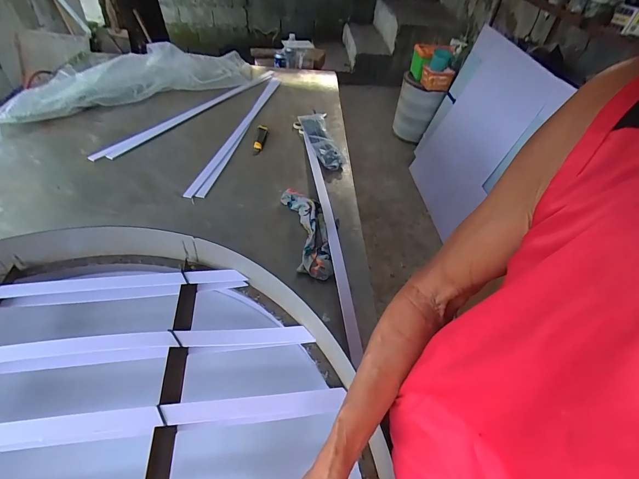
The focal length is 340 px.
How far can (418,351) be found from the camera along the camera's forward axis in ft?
1.312

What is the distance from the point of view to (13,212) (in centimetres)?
82.5

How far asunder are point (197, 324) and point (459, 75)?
2.430 meters

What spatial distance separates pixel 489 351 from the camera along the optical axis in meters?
0.268

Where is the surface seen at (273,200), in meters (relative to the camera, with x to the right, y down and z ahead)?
(-0.133, -0.112, 0.970)

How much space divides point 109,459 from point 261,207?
0.617 metres

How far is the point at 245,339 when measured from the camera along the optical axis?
566 mm

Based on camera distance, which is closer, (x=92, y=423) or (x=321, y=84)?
(x=92, y=423)

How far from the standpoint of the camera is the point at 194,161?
120.9 cm

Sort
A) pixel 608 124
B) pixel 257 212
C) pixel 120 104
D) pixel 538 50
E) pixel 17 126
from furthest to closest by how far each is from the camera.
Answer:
pixel 538 50
pixel 120 104
pixel 17 126
pixel 257 212
pixel 608 124

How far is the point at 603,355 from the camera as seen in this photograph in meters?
0.181

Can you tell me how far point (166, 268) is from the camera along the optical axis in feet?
2.220

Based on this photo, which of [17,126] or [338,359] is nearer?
[338,359]

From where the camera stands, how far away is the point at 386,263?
1843 mm

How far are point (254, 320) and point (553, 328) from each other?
57.4cm

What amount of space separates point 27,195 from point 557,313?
112.8 cm

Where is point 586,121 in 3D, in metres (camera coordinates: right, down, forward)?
(0.183, -0.080, 0.231)

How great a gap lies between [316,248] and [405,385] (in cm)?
46.1

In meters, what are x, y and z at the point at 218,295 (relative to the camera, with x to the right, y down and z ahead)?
(-0.214, 0.118, 0.720)

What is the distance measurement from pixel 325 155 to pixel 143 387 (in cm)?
80.7

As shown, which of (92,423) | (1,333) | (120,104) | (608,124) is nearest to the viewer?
(608,124)

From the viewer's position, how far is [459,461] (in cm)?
31.4

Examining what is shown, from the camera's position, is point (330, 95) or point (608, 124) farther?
point (330, 95)
